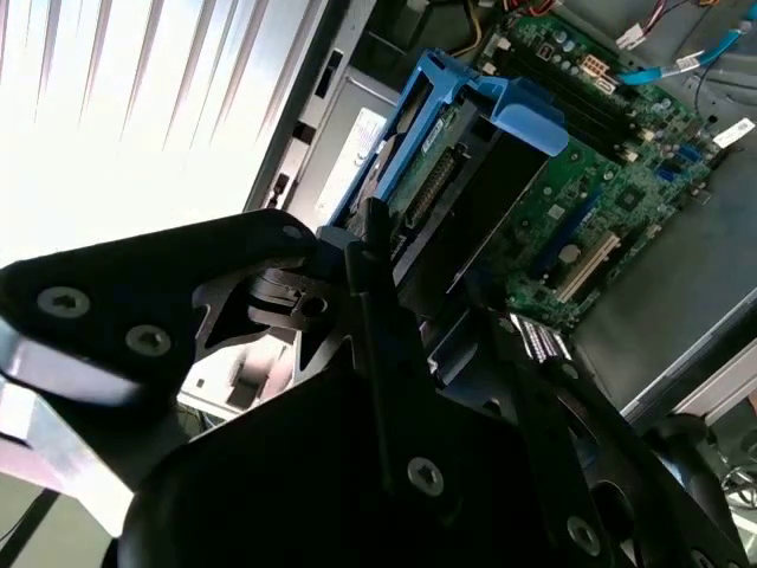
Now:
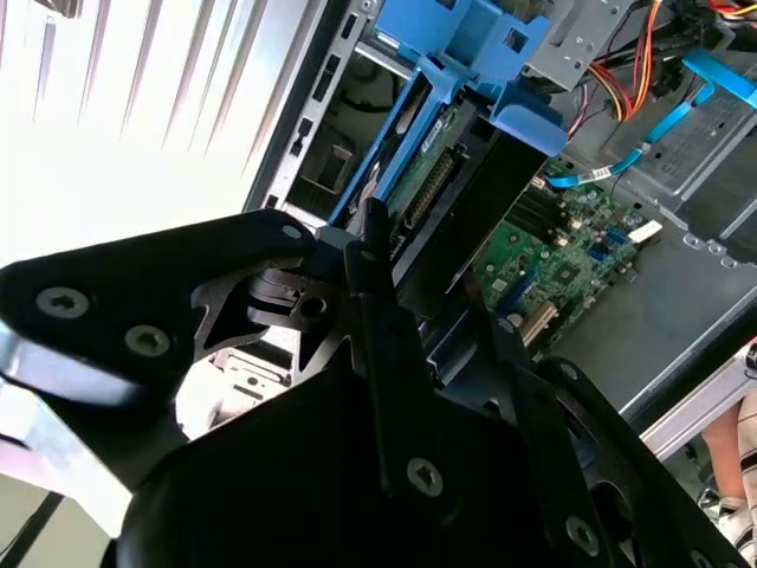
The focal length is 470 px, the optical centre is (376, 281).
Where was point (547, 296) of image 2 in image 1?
[607, 225]
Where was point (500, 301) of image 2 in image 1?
[556, 231]
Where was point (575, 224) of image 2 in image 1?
[647, 134]
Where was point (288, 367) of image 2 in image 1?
hidden
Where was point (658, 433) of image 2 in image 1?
[714, 387]
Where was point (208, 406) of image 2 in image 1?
[232, 358]
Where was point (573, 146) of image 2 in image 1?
[648, 45]
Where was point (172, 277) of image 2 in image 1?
on the gripper
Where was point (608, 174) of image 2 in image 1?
[696, 64]
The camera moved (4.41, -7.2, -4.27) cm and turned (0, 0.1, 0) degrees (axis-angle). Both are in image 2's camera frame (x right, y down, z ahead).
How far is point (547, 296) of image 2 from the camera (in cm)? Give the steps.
Match in image 1: (607, 225)
Lens distortion: small
With the camera's turn undone = (607, 225) rotated by (0, -0.1, 0) degrees = (606, 225)
Parallax in y = 225 - 296 = -71 px
Pixels from centre = 225 - 281 = -56 px
Depth = (focal length * move down - pixels from centre * move ahead) / parallax = (470 * (-7.2) - (-56) * (-4.27)) / (-71) = (-3384 - 239.12) / (-71) = -3623.12 / (-71) = 51.0 cm
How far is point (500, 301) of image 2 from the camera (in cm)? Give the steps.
Match in image 1: (556, 231)
Lens distortion: small
With the camera's turn undone = (556, 231) rotated by (0, -0.1, 0) degrees = (555, 231)
Parallax in y = 231 - 301 = -70 px
Pixels from centre = 231 - 281 = -50 px
Depth = (focal length * move down - pixels from centre * move ahead) / parallax = (470 * (-7.2) - (-50) * (-4.27)) / (-70) = (-3384 - 213.5) / (-70) = -3597.5 / (-70) = 51.4 cm
